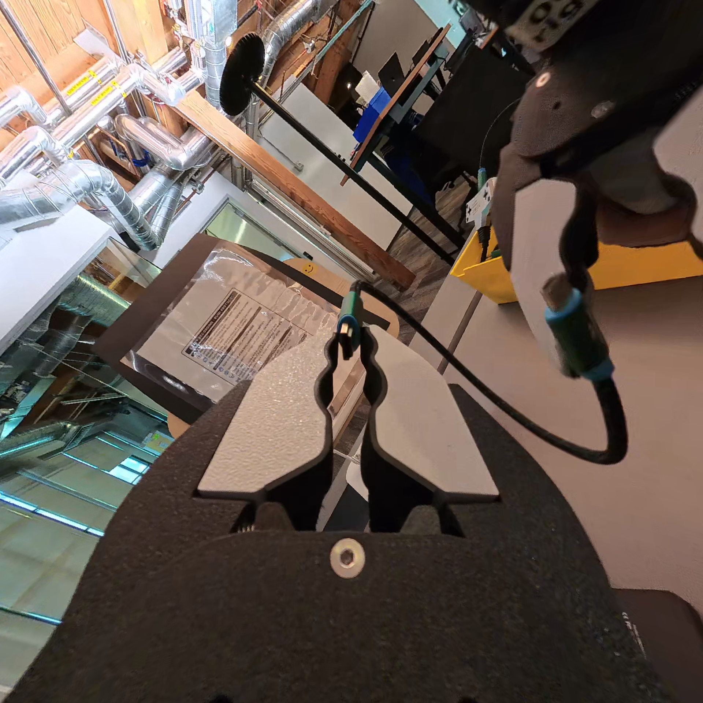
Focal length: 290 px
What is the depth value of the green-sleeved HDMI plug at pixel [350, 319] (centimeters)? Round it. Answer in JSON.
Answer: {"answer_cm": 13}
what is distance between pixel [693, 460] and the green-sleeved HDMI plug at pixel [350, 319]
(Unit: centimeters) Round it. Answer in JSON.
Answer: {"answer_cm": 28}
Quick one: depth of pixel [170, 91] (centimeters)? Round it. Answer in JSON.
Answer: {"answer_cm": 228}
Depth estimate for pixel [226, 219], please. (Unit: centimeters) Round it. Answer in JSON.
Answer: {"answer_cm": 412}
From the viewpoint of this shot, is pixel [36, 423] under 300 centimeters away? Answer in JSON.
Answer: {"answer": false}
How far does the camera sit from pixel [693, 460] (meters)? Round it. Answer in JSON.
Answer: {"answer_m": 0.21}
